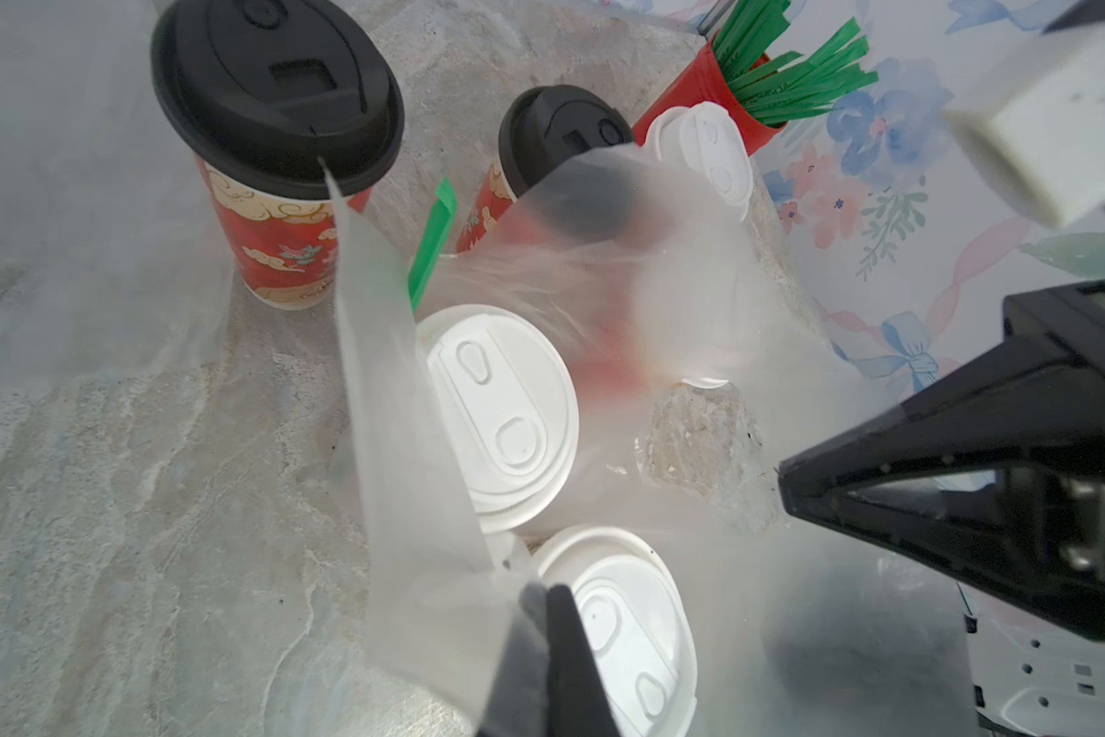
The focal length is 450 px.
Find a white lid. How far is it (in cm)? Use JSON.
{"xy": [696, 138], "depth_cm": 29.6}
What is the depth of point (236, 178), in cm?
17.1
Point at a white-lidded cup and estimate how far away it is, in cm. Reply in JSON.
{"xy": [499, 373], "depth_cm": 18.8}
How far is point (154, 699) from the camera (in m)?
0.236
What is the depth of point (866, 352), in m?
0.672
